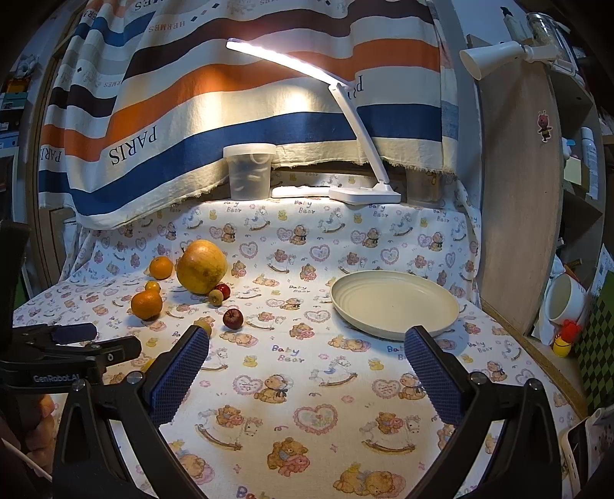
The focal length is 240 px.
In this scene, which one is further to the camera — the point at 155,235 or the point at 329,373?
the point at 155,235

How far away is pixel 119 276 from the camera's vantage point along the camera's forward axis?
408mm

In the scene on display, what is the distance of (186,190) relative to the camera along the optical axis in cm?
38.1

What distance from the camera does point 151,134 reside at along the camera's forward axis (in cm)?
34.3

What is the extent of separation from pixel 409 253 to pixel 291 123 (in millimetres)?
338

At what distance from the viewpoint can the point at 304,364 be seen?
0.755 ft

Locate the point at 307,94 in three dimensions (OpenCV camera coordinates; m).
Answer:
(-0.001, -0.325, 0.382)

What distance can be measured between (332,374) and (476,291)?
35.4 centimetres

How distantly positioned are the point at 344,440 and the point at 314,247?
13.03 inches

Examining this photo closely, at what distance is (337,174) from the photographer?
0.49m

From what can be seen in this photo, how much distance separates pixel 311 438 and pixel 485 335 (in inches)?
11.49

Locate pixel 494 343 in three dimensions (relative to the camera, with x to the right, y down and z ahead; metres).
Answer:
(0.272, 0.122, 0.245)

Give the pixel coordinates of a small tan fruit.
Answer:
(203, 326)

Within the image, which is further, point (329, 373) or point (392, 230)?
point (392, 230)

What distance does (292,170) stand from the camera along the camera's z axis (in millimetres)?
507

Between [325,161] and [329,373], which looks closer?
[329,373]

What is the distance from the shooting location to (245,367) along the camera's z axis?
22.0cm

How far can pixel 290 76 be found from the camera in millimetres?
364
